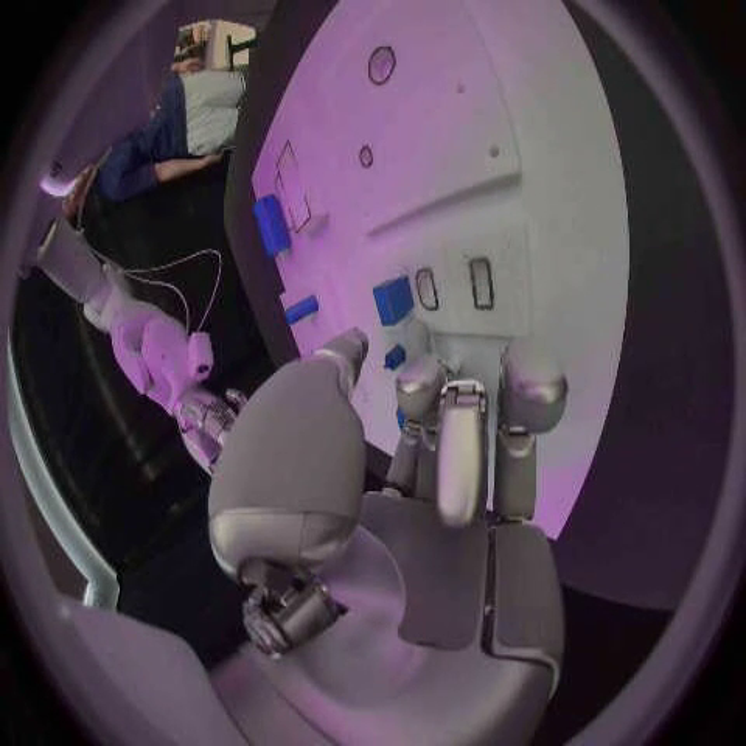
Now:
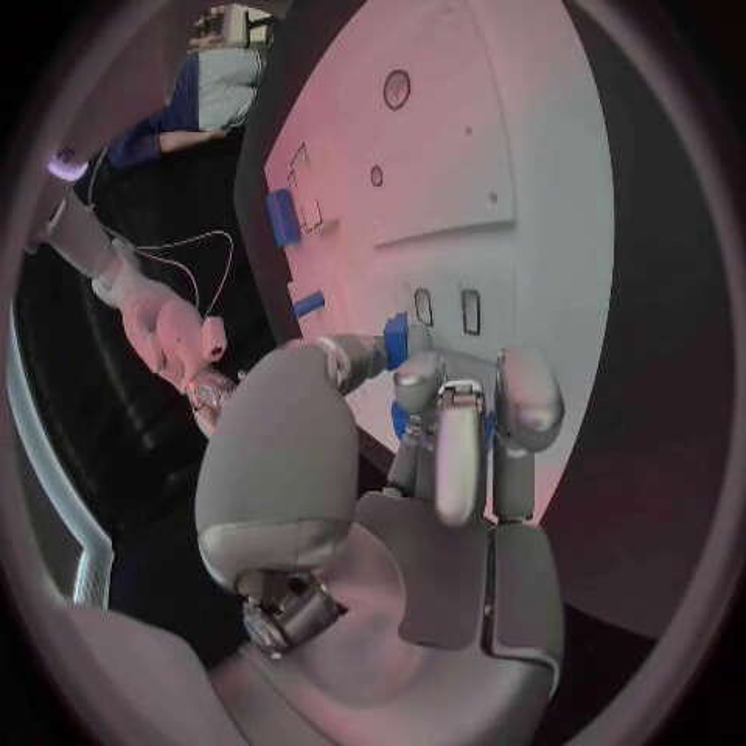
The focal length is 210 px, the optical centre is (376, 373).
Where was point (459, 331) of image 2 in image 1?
[469, 308]
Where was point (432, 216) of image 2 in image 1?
[429, 186]
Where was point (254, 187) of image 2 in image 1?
[242, 201]
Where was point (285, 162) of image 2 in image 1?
[271, 166]
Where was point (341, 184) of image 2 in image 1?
[328, 173]
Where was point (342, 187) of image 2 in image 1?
[330, 176]
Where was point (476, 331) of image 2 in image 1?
[489, 305]
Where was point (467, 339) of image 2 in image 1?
[478, 316]
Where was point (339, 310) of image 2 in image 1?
[334, 311]
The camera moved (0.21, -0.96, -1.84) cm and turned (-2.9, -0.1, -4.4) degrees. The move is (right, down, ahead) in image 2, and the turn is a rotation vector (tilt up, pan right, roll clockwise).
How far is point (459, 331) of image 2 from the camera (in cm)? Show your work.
In image 1: (469, 308)
Lens distortion: too large to triangulate
Depth by eye ≈ 13.2 cm
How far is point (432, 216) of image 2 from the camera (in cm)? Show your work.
In image 1: (429, 186)
Lens distortion: too large to triangulate
Depth by eye ≈ 11.1 cm
